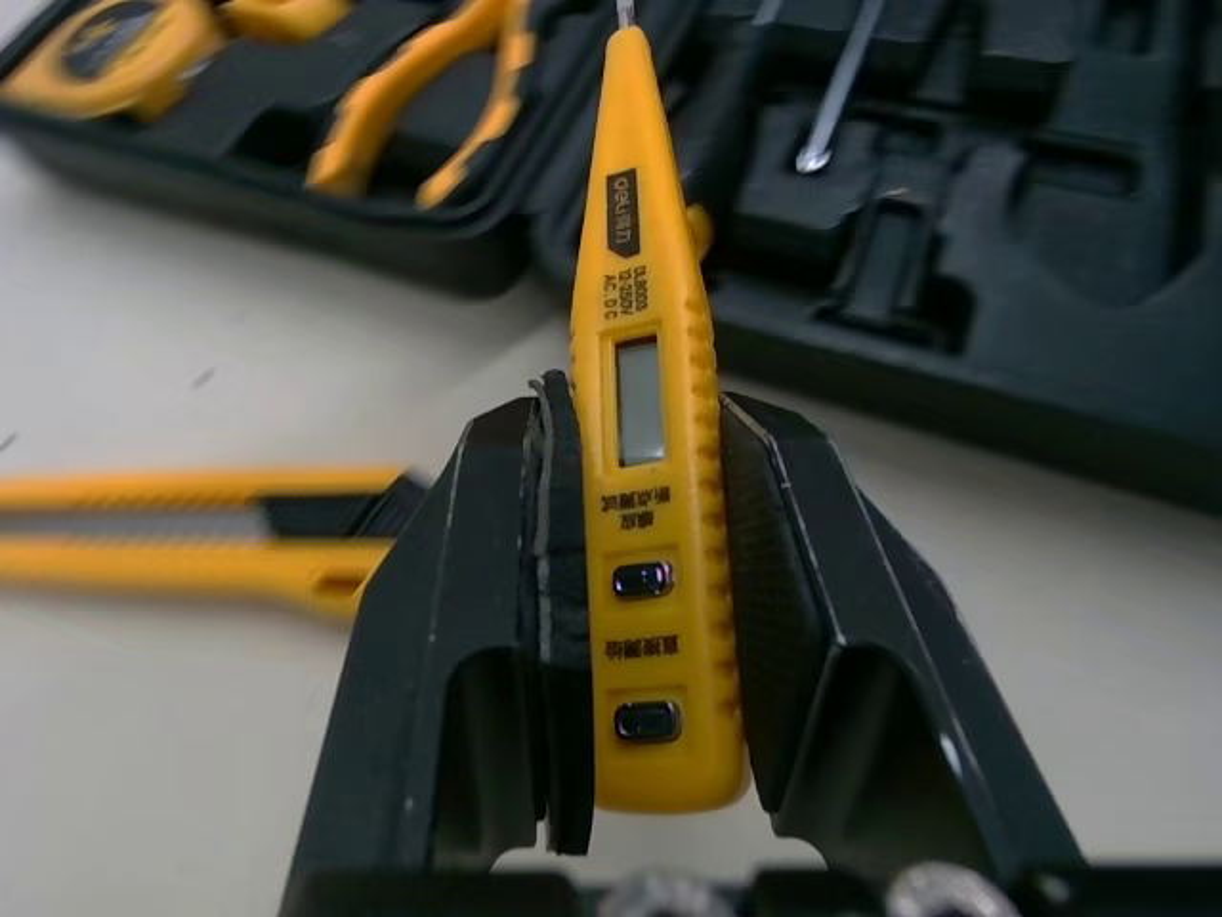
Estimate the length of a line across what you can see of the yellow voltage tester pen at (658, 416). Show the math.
Actual size ~ 1.5 cm
Endpoints: (580, 422), (719, 413)
Size in pixels = sqrt((719 - 580)**2 + (422 - 413)**2) = 139 px
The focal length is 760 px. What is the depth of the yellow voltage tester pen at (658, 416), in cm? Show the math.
Depth = focal length * actual size / size in pixels = 760 * 1.5 / 139 = 8.2 cm
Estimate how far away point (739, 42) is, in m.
0.181
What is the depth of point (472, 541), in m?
0.062
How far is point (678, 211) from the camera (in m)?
0.096
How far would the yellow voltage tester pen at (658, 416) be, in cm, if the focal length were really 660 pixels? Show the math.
Depth = focal length * actual size / size in pixels = 660 * 1.5 / 139 = 7.1 cm
